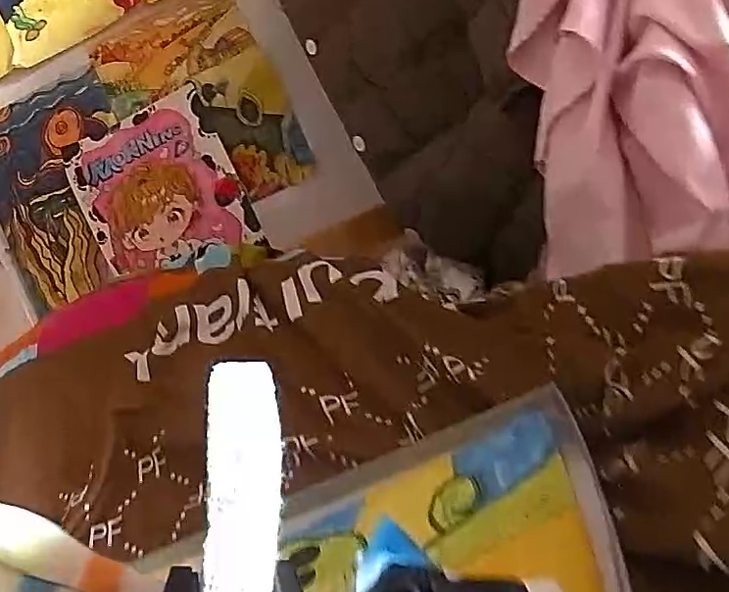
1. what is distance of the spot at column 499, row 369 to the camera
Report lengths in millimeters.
507 millimeters
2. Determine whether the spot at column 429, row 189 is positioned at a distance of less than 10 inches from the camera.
No
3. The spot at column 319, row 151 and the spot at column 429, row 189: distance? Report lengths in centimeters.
41.0 centimeters
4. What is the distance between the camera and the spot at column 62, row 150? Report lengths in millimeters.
1128 millimeters
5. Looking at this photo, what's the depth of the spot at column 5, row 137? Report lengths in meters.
1.114 meters
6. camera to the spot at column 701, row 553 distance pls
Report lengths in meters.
0.256 meters
